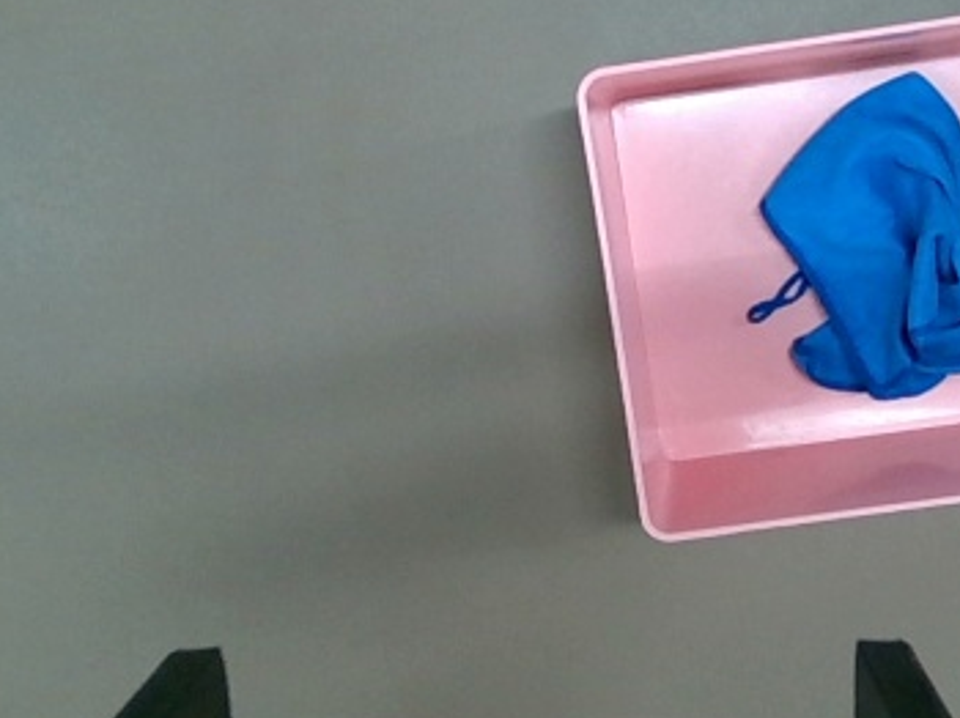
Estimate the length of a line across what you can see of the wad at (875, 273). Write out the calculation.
True size ≈ 16.4 cm
Endpoints: (828, 121), (914, 395)
Apparent size = √((914 - 828)² + (395 - 121)²) = 287 px
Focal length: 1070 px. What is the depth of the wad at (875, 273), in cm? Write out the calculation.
Depth = focal length × true size / apparent size = 1070 × 16.4 / 287 = 61.1 cm
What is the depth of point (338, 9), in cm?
61.4
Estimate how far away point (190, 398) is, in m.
0.650
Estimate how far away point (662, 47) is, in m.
0.609
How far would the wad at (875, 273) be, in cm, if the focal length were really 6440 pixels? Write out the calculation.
Depth = focal length × true size / apparent size = 6440 × 16.4 / 287 = 368.0 cm
